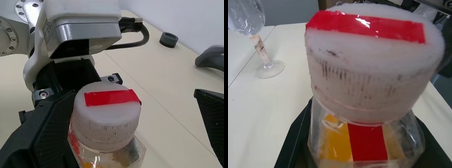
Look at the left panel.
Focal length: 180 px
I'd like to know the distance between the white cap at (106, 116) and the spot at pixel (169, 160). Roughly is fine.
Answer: The distance from the white cap at (106, 116) to the spot at pixel (169, 160) is 23 centimeters.
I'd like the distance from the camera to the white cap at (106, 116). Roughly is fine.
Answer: The depth of the white cap at (106, 116) is 10 centimeters.
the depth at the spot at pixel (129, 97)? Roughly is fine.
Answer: The camera is separated from the spot at pixel (129, 97) by 11 centimeters.
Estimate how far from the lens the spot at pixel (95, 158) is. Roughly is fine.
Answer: From where the picture was taken, the spot at pixel (95, 158) is about 11 centimeters away.
